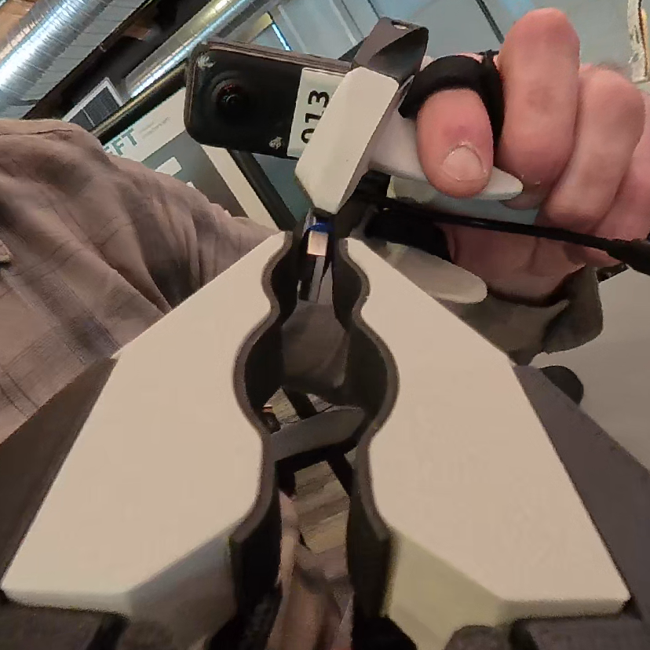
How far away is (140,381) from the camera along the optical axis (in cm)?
9.1

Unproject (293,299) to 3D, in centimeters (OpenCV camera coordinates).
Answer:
(-0.7, -0.6, 13.1)

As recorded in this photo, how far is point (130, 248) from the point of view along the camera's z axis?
1.401 ft

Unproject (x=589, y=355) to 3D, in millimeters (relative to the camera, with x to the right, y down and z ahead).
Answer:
(225, 25, 549)

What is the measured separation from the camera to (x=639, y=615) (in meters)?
0.065

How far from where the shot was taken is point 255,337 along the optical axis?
0.100 metres

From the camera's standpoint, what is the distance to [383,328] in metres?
0.103

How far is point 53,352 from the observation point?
35.0 centimetres

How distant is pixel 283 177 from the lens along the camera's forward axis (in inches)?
133.25

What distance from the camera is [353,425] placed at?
62.3cm

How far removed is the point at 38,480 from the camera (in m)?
0.076
